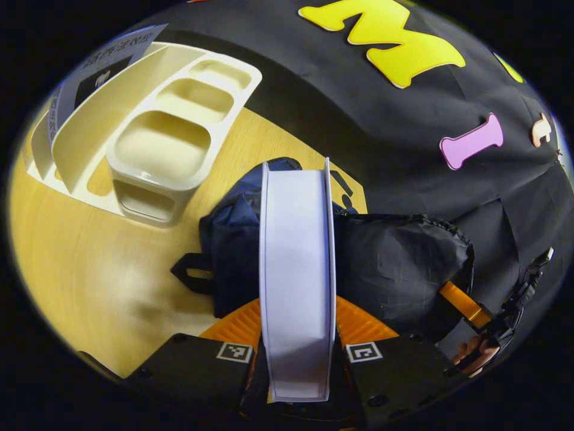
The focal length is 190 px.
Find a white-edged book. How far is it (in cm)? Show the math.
Position in the image: (296, 275)
Edges: (258, 282), (336, 280)
Size in the image = sqrt((336 - 258)^2 + (282 - 280)^2) = 78 px
Real size: about 4.3 cm
Depth = focal length * real size / size in the image = 190 * 4.3 / 78 = 10.5 cm
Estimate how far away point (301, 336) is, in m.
0.089
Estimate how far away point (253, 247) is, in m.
0.258
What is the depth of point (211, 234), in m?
0.241
